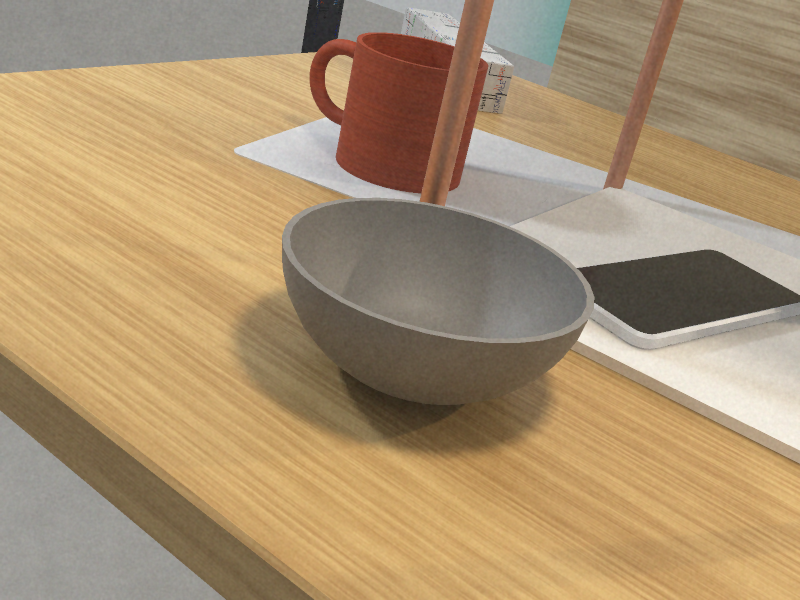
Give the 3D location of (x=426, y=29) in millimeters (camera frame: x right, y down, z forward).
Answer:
(24, -241, 854)

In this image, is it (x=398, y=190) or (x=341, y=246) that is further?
(x=398, y=190)

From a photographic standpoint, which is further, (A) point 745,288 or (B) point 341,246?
(A) point 745,288

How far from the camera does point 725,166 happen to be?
0.791 metres

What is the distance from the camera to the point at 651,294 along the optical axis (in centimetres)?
47.9

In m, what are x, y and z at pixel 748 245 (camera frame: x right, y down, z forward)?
(0.219, -0.034, 0.603)

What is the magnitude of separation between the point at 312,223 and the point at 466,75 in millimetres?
100

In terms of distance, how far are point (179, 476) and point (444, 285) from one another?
168 millimetres

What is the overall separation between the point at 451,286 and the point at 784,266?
25.9cm

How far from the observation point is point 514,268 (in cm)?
42.3

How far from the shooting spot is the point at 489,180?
0.631m

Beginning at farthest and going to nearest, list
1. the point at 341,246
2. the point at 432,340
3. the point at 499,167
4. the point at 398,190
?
the point at 499,167, the point at 398,190, the point at 341,246, the point at 432,340

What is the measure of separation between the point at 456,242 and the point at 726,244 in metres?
0.241

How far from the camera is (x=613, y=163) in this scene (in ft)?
2.130

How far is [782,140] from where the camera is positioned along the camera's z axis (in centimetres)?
109.1

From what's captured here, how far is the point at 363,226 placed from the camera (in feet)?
1.388

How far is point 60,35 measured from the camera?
4.068m

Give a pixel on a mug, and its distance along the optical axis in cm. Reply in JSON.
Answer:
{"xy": [392, 106], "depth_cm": 55.7}
